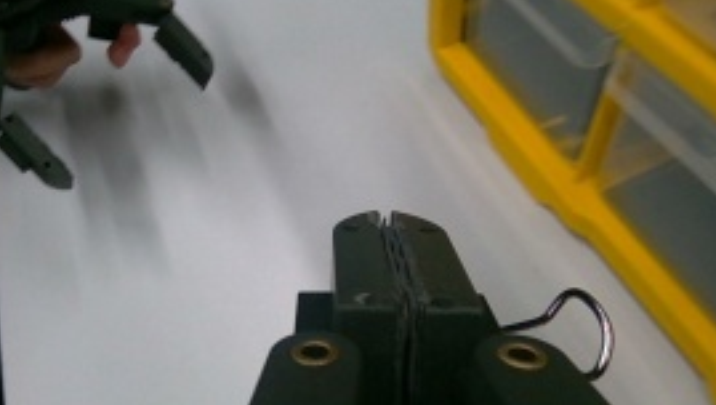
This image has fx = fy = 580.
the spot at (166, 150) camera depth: 35.7 cm
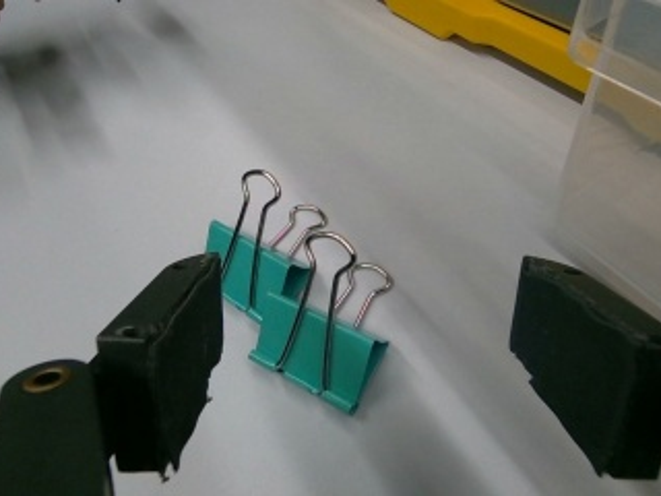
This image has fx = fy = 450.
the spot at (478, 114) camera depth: 21.9 cm
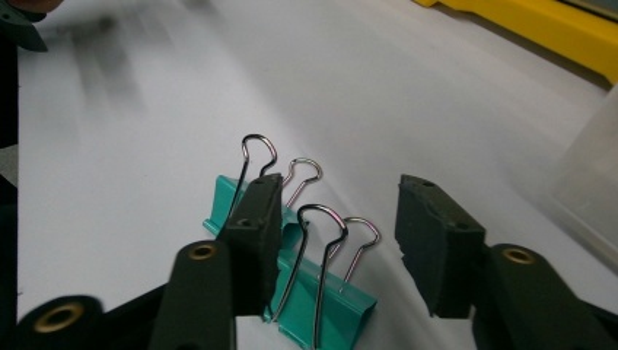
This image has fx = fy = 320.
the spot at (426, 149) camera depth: 15.1 cm
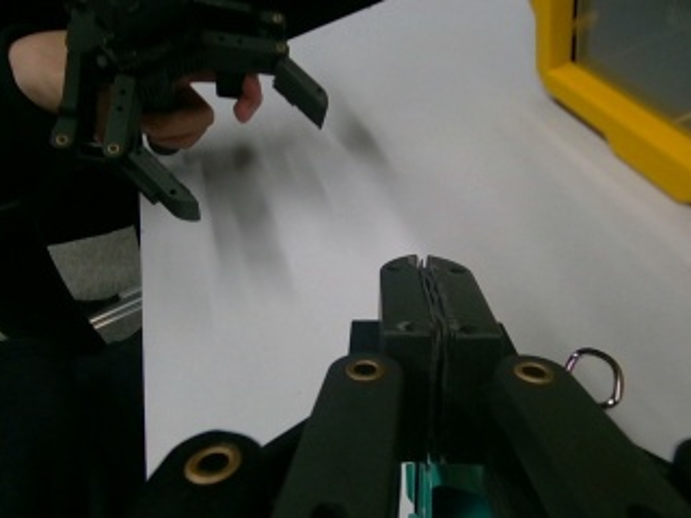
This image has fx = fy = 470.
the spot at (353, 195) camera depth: 29.7 cm
